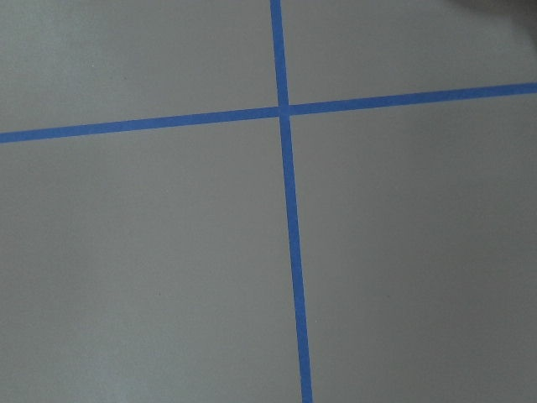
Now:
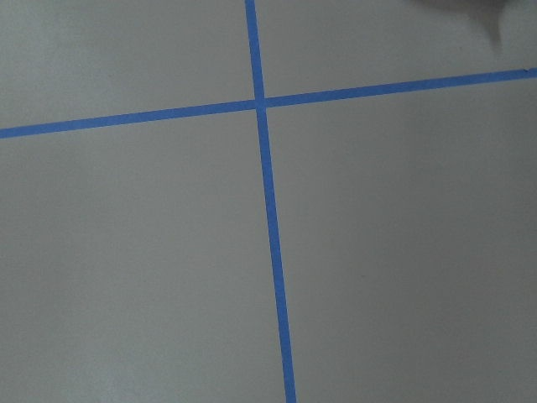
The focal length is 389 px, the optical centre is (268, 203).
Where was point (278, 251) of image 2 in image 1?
[299, 267]
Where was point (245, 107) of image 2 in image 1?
[267, 115]
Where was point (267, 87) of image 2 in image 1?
[291, 94]
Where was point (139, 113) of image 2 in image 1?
[156, 119]
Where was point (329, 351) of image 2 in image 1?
[349, 371]
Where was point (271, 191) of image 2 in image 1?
[293, 204]
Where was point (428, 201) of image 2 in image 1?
[459, 219]
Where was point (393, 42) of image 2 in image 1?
[428, 47]
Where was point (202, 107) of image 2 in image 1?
[222, 114]
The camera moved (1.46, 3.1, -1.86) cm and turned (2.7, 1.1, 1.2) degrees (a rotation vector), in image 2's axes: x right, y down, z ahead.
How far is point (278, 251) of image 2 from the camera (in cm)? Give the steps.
Match in image 1: (299, 267)
Lens distortion: small
With the camera's turn undone = (299, 267) rotated by (-2.7, -1.1, -1.2) degrees = (293, 285)
Disparity in y = 285 - 251 = 34 px
Pixels from centre = 285 - 203 = 82 px
Depth = (focal length * move down - pixels from centre * move ahead) / disparity = (389 * 3.1 - 82 * (-1.86)) / 34 = (1205.9 - (-152.52)) / 34 = 1358.42 / 34 = 40.0 cm
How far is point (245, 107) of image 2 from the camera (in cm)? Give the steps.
Match in image 1: (267, 115)
Lens distortion: small
With the camera's turn undone = (267, 115) rotated by (-2.7, -1.1, -1.2) degrees = (258, 134)
Disparity in y = 134 - 107 = 27 px
Pixels from centre = 134 - 203 = -69 px
Depth = (focal length * move down - pixels from centre * move ahead) / disparity = (389 * 3.1 - (-69) * (-1.86)) / 27 = (1205.9 - 128.34) / 27 = 1077.56 / 27 = 39.9 cm
